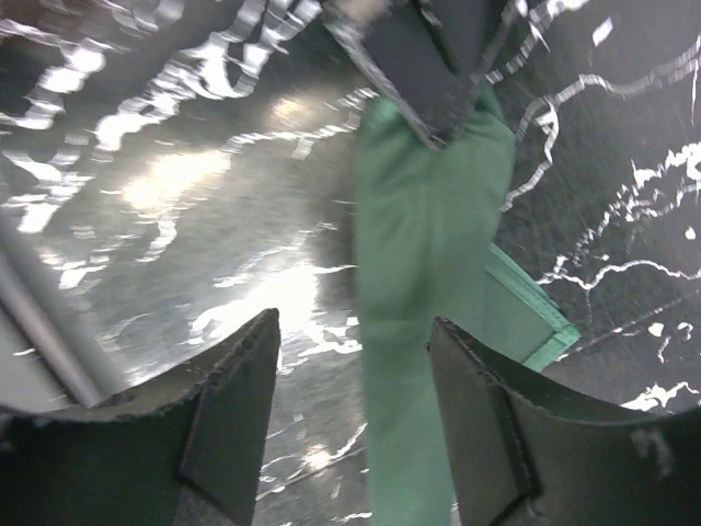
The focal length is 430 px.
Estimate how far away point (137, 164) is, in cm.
21.4
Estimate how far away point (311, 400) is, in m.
0.233
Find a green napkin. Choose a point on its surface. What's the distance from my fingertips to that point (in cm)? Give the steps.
Where the fingertips would meet: pixel (349, 323), depth ~ 14.9 cm
Green napkin: pixel (427, 214), depth ~ 19.6 cm
Forward = object depth - fingertip depth = 19.6 - 14.9 = 4.7 cm
Right of the fingertips ~ 3.5 cm
Down from the fingertips ~ -4.4 cm
Distance = sqrt(forward**2 + right**2 + down**2) = sqrt(4.7**2 + 3.5**2 + (-4.4)**2) = 7.3 cm
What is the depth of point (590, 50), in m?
0.189
